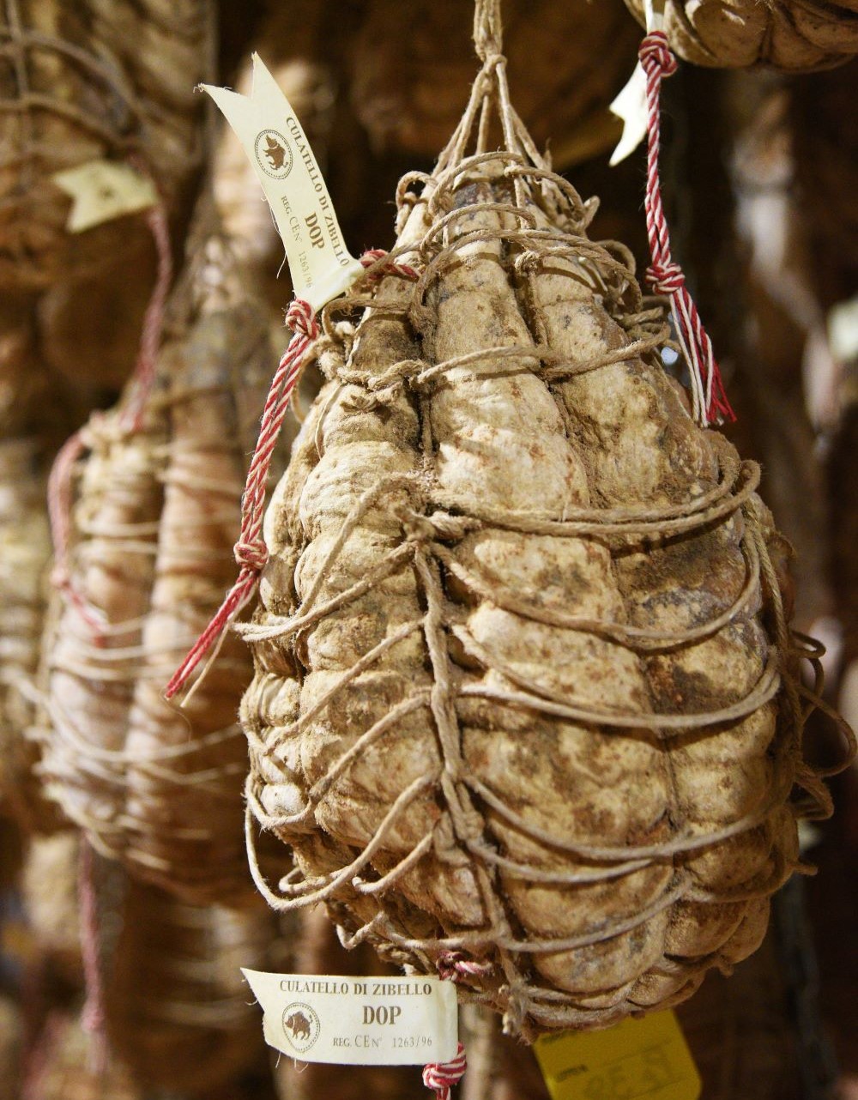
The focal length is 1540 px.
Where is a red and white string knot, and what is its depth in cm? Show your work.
Position in the image: (662, 256)
Opposite edges: (643, 41), (705, 424)
Apparent span = sqrt((705 - 643)**2 + (424 - 41)**2) = 388 px
True span ~ 13.8 cm
Distance from the camera = focal length * true span / apparent span = 1540 * 13.8 / 388 = 54.8 cm
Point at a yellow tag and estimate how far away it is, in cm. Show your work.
Position in the image: (289, 186)
Opposite edges: (254, 54), (335, 296)
Apparent span = sqrt((335 - 254)**2 + (296 - 54)**2) = 255 px
True span ~ 8.5 cm
Distance from the camera = focal length * true span / apparent span = 1540 * 8.5 / 255 = 51.3 cm
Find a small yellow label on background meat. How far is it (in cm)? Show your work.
Position in the image: (104, 192)
Opposite edges: (66, 194), (154, 187)
Apparent span = sqrt((154 - 66)**2 + (194 - 187)**2) = 88 px
True span ~ 4.3 cm
Distance from the camera = focal length * true span / apparent span = 1540 * 4.3 / 88 = 75.2 cm
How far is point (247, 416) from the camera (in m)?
0.702
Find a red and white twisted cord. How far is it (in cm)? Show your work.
Position in the image: (260, 473)
Opposite edges: (171, 698), (375, 249)
Apparent span = sqrt((375 - 171)**2 + (698 - 249)**2) = 493 px
True span ~ 17.1 cm
Distance from the camera = focal length * true span / apparent span = 1540 * 17.1 / 493 = 53.4 cm
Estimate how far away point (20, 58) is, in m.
0.736
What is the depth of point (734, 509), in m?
0.509
